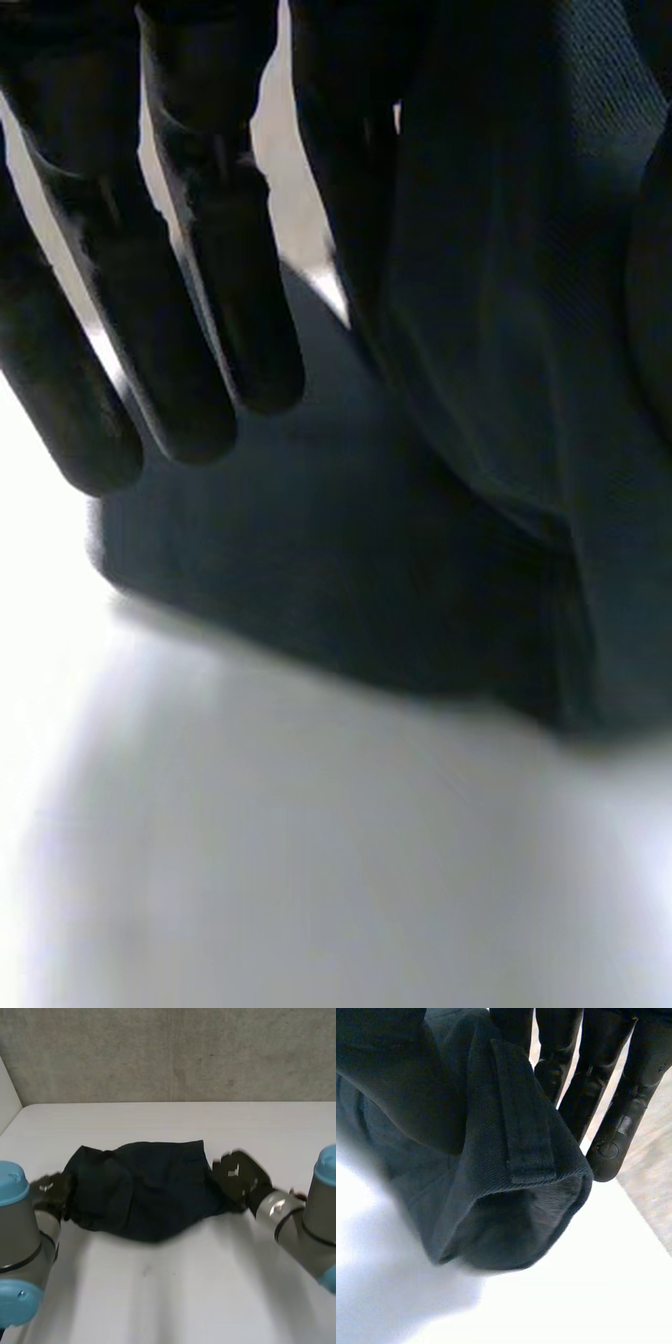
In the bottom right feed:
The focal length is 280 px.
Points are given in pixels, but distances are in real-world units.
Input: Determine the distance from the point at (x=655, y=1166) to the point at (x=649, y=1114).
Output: Close to 11.3 cm.
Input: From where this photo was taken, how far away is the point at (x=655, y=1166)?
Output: 55.7 cm or so.
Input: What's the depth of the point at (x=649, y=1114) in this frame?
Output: 57.3 cm from the camera.
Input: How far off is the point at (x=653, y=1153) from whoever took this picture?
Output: The depth is 56.1 cm.
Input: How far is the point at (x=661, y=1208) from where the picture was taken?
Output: The depth is 54.3 cm.
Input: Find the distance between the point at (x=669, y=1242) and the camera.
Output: Depth: 52.9 cm.
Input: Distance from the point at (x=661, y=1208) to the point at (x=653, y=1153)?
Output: I'd say 11.4 cm.
